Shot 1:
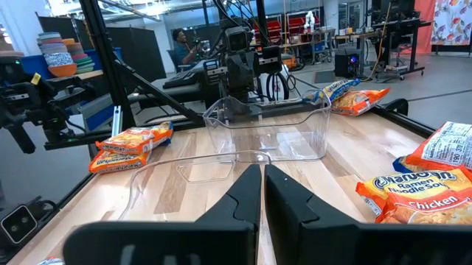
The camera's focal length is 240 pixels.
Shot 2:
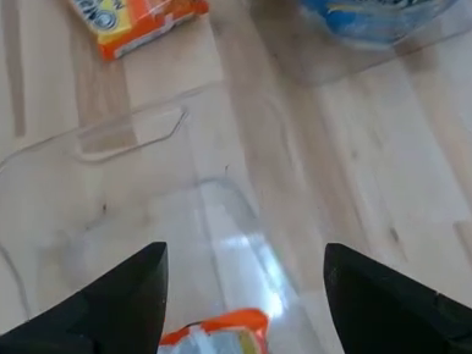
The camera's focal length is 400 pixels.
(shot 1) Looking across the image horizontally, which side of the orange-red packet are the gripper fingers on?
left

